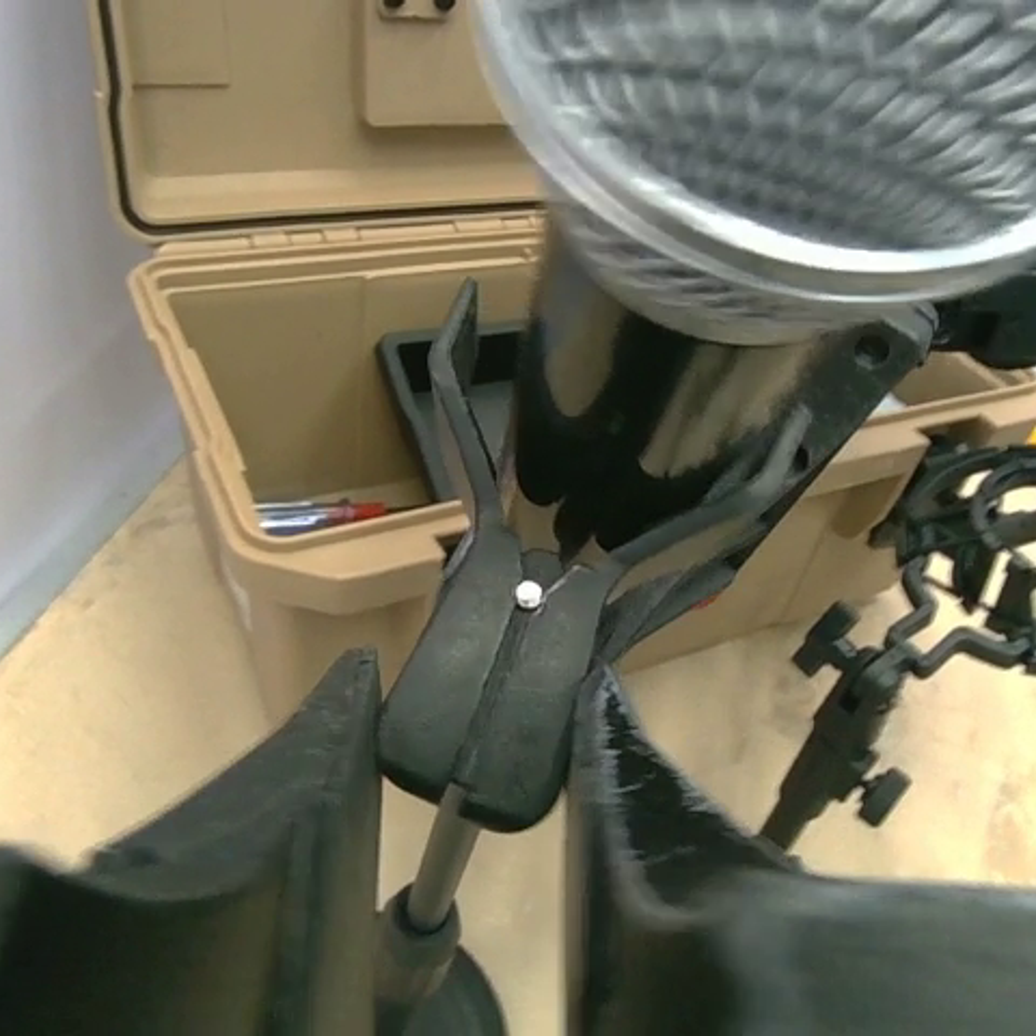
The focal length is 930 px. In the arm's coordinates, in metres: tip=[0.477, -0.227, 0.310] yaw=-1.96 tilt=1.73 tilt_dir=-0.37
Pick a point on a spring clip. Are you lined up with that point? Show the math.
Spring clip: at (488, 670)
Going straight down, the gripper lands at: (482, 678)
Error right in the image ≈ 0.001 m
Error up in the image ≈ -0.007 m
Image right, in the arm's axes = (cos(yaw), sin(yaw)) = (cos(-1.96), sin(-1.96)) = (-0.379, -0.925)
Image up, in the arm's axes = (-sin(yaw), cos(yaw)) = (0.925, -0.379)
Move = error right × image right + error up × image up = 0.001 × (-0.379, -0.925) + (-0.007) × (0.925, -0.379) = (-0.007, 0.002) m
New position = tip + move = (0.477, -0.227) + (-0.007, 0.002) = (0.470, -0.225) m
Length of the move = √((-0.007)² + 0.002²) = 0.007 m
Lined up (within 0.02 m)? 0.007 < 0.02, so yes
